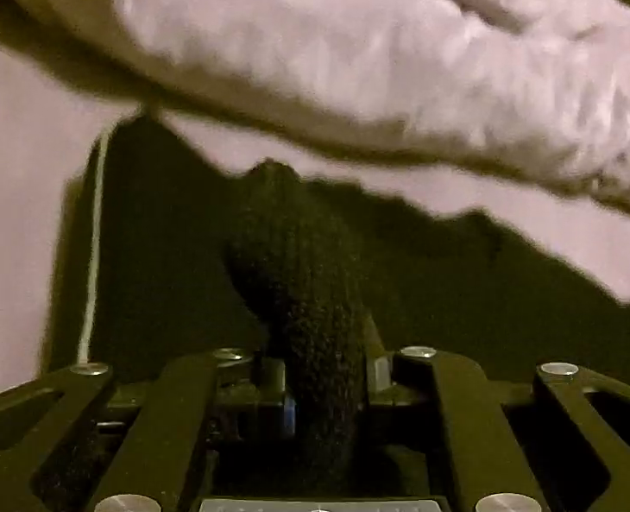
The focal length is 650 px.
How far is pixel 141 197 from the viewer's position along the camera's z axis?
352 mm

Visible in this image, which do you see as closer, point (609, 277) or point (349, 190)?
point (349, 190)

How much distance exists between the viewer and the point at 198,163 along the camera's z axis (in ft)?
1.259

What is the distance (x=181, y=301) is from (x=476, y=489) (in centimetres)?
28.4

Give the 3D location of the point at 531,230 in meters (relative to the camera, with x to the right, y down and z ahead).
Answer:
(0.218, -0.022, 0.629)

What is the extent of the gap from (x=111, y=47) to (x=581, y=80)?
512mm

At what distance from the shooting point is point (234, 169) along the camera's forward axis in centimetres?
47.9

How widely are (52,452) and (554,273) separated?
1.807 feet

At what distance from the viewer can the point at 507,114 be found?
0.609 m

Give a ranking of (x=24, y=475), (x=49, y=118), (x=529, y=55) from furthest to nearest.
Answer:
(x=529, y=55) > (x=49, y=118) > (x=24, y=475)

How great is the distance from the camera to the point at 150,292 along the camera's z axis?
328mm

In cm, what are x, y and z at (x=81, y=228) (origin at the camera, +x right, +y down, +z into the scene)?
(-12.9, -1.3, 34.3)

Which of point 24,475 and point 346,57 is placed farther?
point 346,57

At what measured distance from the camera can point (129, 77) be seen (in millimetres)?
484

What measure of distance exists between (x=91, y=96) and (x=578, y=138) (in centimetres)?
50.8

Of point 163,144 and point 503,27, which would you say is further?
point 503,27

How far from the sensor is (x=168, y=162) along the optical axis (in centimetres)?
36.9

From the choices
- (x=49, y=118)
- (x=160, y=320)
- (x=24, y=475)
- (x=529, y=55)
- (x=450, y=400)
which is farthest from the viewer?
(x=529, y=55)

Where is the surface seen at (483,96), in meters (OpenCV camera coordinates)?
(0.162, -0.150, 0.590)

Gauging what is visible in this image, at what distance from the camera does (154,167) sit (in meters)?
0.363

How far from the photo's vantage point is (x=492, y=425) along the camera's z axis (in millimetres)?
82

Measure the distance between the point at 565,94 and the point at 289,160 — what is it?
33.7cm

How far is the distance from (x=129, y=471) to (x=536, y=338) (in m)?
0.470
